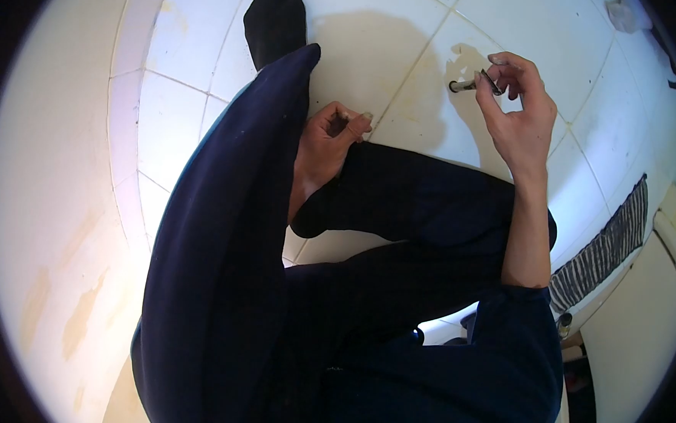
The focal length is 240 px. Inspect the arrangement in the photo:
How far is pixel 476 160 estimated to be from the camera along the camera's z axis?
331 mm

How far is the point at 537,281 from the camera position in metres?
0.231

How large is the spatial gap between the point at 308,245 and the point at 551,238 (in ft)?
1.639

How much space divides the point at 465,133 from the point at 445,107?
53 millimetres

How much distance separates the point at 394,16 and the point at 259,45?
0.193m

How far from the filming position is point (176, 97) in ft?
1.139

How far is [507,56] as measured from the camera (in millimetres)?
137

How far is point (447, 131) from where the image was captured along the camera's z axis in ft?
1.033

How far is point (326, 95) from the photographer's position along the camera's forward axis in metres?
0.321

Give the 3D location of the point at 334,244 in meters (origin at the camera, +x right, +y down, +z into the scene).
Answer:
(-0.008, 0.071, 0.499)

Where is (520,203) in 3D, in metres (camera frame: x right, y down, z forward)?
(0.212, -0.008, 0.212)

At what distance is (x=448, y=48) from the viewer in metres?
0.243

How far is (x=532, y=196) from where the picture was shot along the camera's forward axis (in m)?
0.190

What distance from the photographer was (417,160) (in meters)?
0.345

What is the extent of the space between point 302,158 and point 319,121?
52 mm

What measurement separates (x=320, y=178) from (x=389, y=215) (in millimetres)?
136

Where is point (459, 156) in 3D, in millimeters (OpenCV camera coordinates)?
(194, -87, 333)

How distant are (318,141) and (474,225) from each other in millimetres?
266
